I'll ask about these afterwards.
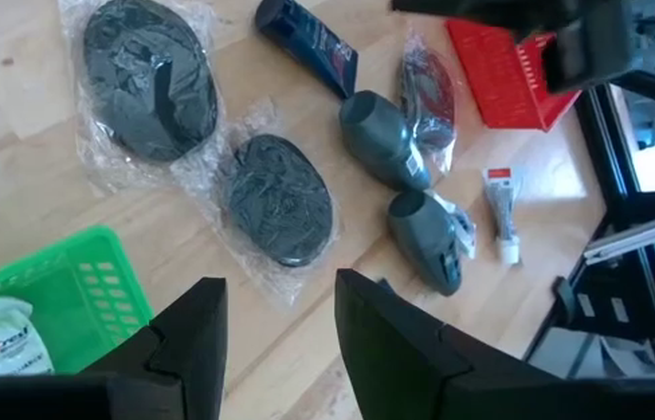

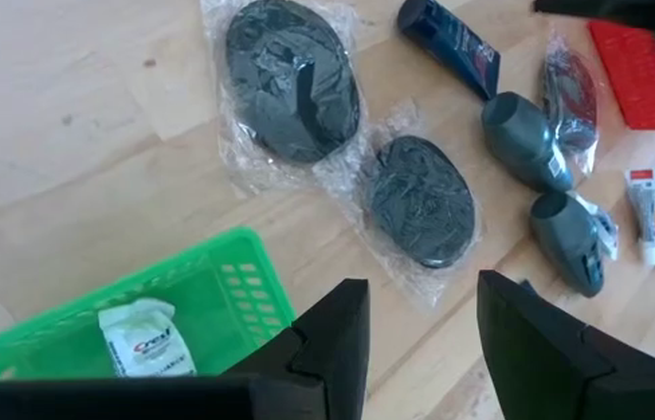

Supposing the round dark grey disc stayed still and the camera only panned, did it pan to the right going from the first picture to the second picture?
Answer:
No.
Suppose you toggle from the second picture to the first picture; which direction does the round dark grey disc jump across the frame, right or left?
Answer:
Left.
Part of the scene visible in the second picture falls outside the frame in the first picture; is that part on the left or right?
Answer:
Left.
